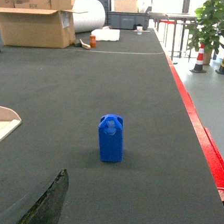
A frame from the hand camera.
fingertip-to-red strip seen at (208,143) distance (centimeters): 43
